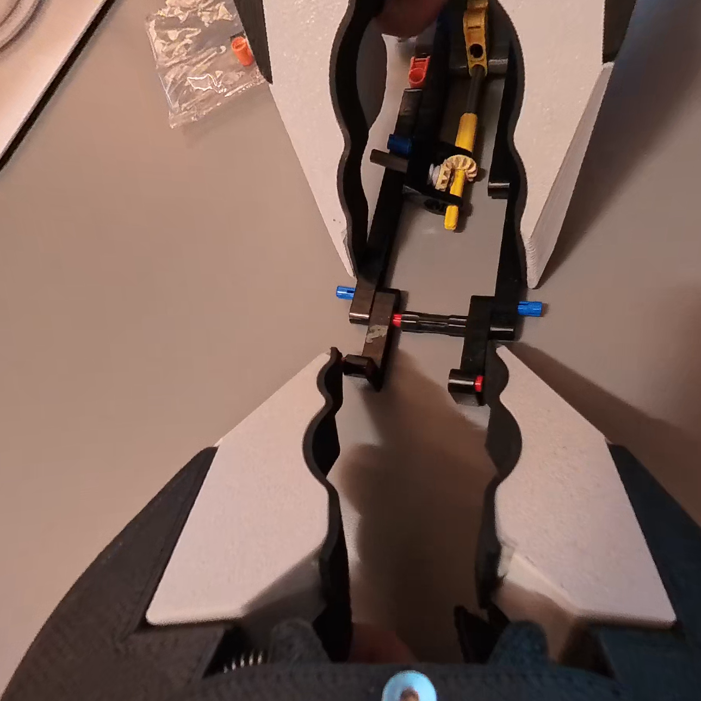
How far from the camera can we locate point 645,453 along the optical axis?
0.121m

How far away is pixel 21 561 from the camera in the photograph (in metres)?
0.186

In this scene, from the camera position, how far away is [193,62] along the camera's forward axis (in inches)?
9.83

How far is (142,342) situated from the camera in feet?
0.669

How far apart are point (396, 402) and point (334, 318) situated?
0.043 metres

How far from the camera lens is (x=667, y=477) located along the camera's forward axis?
0.116 metres

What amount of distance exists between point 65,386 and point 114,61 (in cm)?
18.4

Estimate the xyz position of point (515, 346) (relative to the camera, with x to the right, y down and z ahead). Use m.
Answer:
(0.059, -0.001, 0.147)

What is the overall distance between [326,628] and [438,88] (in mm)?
204

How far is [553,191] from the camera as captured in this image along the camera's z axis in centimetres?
12.4

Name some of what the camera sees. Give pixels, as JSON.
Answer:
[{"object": "clear plastic bag", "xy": [195, 44]}]

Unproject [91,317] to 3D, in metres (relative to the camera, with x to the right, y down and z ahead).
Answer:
(-0.113, -0.012, 0.219)

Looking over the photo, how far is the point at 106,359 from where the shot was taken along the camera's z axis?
20.8cm

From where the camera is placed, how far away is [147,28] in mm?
266
